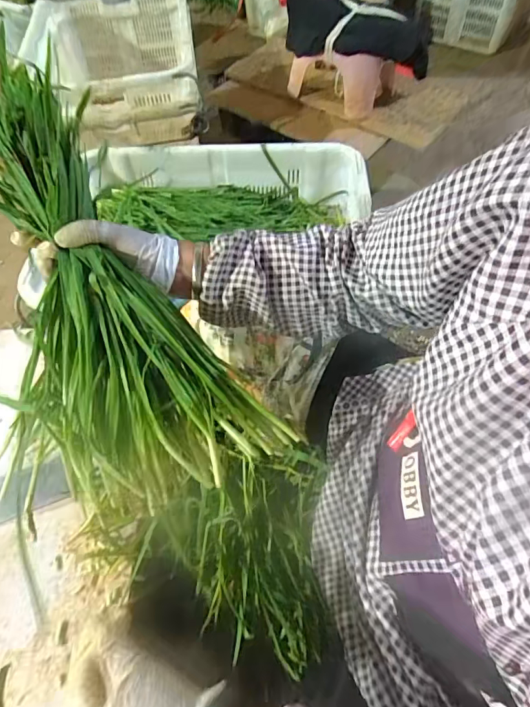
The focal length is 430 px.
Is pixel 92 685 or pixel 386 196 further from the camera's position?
pixel 386 196

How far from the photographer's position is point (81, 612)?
0.584 metres

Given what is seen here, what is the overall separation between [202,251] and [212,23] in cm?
247.5

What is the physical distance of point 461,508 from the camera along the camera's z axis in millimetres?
299

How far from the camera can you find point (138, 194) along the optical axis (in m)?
0.985

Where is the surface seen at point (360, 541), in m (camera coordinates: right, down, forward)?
(0.094, 0.184, 0.442)

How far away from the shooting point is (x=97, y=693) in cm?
32.6

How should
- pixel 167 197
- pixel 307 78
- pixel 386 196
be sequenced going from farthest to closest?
pixel 386 196 > pixel 307 78 > pixel 167 197

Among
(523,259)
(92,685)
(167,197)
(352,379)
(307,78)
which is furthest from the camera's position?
(307,78)

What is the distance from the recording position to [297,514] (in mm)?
701

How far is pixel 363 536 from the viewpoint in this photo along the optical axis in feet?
1.445

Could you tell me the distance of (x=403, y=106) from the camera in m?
1.345

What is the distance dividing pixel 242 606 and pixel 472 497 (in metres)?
0.502

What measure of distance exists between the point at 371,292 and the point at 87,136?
107.8cm

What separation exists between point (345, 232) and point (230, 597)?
54.5 centimetres

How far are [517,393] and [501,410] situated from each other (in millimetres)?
15

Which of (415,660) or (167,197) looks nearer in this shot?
(415,660)

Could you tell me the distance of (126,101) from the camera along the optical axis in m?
1.064

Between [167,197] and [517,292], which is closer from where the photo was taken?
[517,292]

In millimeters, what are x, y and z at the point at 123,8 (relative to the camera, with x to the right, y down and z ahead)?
(-463, -1126, 1333)

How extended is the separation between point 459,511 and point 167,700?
0.239 meters

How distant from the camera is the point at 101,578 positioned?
600 mm

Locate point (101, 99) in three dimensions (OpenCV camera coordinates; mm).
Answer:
(-415, -644, 1046)
